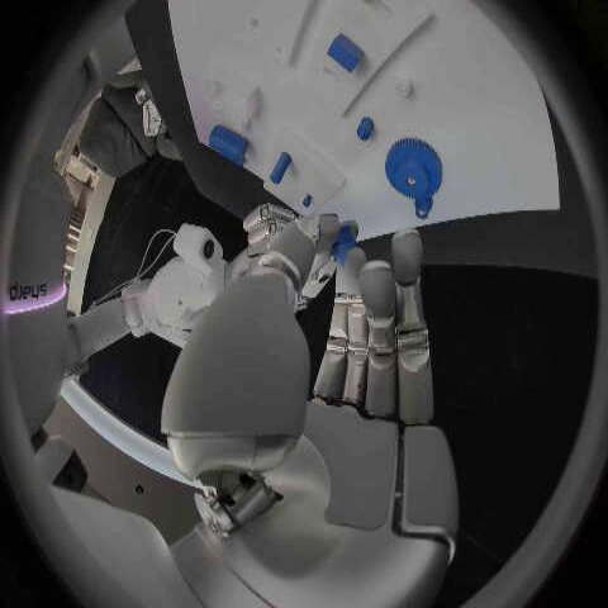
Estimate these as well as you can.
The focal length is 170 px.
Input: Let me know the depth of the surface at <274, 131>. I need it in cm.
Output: The depth of the surface at <274, 131> is 18 cm.
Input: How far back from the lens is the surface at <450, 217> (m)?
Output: From the viewpoint of this photo, the surface at <450, 217> is 0.16 m away.
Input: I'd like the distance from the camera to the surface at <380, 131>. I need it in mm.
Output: Seen from the camera, the surface at <380, 131> lies at a depth of 126 mm.
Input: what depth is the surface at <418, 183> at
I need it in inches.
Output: Measured from the camera, the surface at <418, 183> is 5 in away.
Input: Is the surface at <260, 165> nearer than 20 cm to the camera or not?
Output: No.
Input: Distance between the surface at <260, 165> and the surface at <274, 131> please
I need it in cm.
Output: The vector from the surface at <260, 165> to the surface at <274, 131> has a length of 10 cm.
